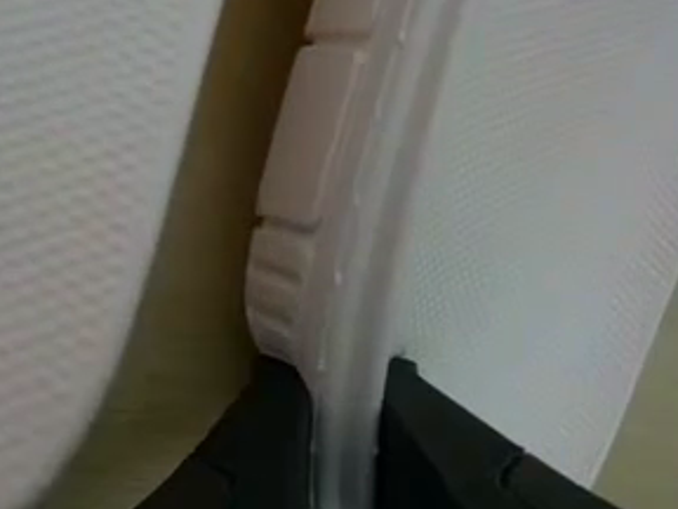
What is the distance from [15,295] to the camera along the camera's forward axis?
89mm

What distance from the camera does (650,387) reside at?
0.685 feet

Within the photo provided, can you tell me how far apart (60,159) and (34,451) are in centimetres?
3.7

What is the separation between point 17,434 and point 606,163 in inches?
5.64

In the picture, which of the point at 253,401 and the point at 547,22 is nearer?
the point at 253,401

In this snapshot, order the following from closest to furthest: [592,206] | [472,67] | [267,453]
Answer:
[267,453]
[472,67]
[592,206]

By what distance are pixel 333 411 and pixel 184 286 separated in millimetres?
28

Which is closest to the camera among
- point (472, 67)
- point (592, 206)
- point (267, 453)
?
point (267, 453)

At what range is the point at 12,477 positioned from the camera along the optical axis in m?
0.09

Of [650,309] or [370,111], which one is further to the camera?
[650,309]

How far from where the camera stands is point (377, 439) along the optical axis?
0.09 metres

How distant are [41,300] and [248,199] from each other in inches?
1.39

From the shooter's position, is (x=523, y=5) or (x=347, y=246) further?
(x=523, y=5)

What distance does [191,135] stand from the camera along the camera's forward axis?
4.17 inches

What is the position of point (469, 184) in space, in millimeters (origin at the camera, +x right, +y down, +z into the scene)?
(24, -13, 145)

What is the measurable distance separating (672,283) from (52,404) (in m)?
0.17

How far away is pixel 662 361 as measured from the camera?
8.34 inches

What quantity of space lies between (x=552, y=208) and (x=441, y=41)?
0.08 meters

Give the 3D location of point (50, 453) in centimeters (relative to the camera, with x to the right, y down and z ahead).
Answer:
(-3.7, 2.6, 9.4)

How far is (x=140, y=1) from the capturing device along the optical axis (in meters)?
0.10

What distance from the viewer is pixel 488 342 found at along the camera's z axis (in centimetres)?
15.5

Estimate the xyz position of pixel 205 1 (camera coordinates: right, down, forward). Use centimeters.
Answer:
(-1.9, -3.5, 10.5)

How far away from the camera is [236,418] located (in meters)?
0.08
